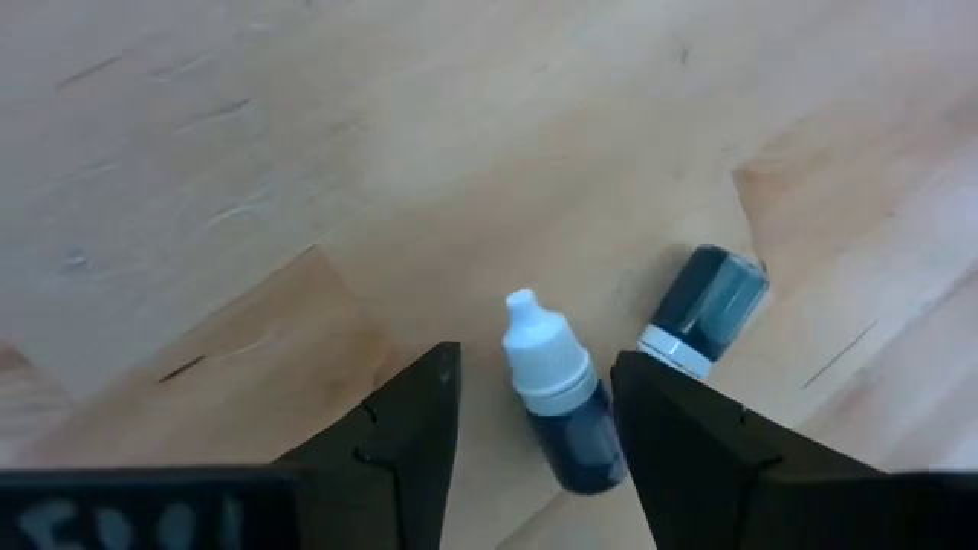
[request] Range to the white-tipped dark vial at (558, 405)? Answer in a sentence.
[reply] The camera is 10.1 cm from the white-tipped dark vial at (558, 405).
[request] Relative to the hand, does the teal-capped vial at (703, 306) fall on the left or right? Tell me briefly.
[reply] Right.
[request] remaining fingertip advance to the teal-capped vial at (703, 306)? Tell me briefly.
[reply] The teal-capped vial at (703, 306) is 0.8 cm ahead.
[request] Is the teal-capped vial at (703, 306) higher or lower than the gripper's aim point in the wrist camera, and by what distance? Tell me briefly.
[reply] Move 1.1 cm up.
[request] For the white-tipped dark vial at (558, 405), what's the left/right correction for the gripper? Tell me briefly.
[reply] About 0.3 cm to the right.
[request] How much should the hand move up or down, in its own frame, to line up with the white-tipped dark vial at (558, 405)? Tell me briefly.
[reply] Around 0.3 cm down, I think.
